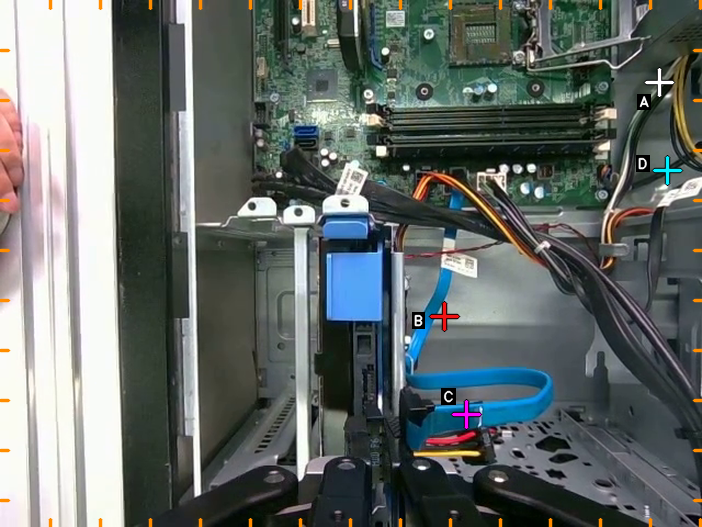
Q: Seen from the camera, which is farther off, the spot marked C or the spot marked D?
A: The spot marked D.
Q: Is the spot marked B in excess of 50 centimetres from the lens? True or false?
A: False.
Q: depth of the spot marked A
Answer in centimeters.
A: 29.7 centimetres.
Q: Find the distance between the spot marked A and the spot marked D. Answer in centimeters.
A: 6.0 centimetres.
